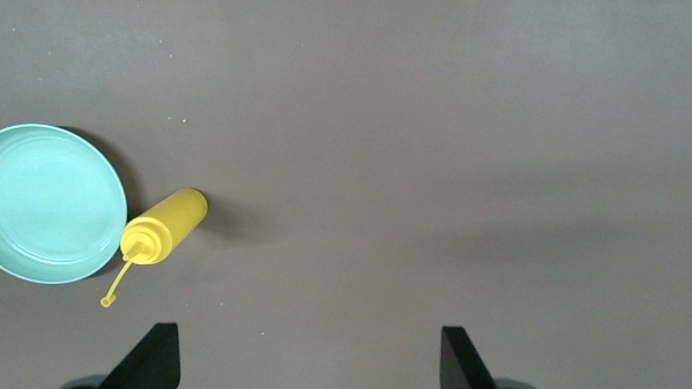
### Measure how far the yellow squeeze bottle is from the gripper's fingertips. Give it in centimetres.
around 29.9 centimeters

